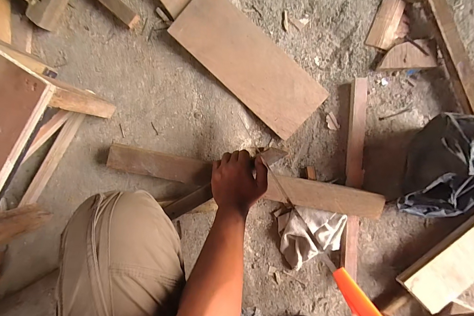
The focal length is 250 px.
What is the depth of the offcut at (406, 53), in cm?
50.9
